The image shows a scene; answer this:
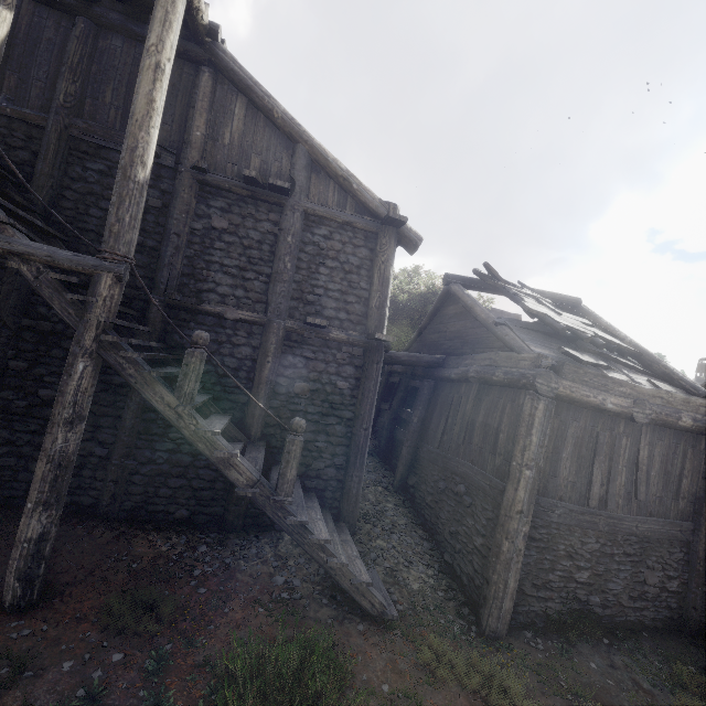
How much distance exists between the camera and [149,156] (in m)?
5.73

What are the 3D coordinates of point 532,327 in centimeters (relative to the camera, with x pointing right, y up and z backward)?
(480, 69, -945)

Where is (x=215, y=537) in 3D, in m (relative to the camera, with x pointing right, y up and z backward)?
(-2.90, -3.90, -7.45)

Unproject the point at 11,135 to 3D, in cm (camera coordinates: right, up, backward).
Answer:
(-683, 436, -707)

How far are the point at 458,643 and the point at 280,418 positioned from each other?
17.6 feet

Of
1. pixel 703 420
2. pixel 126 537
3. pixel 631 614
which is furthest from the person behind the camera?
pixel 703 420

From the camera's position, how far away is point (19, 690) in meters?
4.04

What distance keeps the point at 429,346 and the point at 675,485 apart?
24.9ft

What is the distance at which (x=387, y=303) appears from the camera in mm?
8742

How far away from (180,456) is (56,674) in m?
3.68

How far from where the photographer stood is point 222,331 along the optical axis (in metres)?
7.89

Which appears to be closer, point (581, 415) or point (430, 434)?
point (581, 415)

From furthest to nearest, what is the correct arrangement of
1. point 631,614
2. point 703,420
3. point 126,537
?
point 703,420 > point 631,614 > point 126,537

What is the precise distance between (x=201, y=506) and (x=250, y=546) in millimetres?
1383

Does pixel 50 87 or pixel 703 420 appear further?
pixel 703 420

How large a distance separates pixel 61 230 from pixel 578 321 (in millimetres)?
12561

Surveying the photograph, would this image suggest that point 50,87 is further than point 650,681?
Yes

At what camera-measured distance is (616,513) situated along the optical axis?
7551 millimetres

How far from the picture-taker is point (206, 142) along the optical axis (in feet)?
26.2

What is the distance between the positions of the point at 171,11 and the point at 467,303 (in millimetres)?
9123

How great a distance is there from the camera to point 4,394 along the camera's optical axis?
6875 millimetres

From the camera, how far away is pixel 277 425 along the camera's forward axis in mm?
8117

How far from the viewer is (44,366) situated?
7035mm
